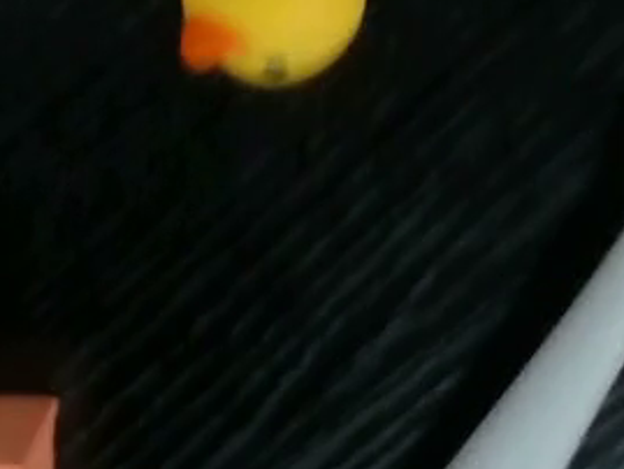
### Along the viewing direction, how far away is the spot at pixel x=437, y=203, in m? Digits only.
0.252

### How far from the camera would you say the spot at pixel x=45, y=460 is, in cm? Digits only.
23.8

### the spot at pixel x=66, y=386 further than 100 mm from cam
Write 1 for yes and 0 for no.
1

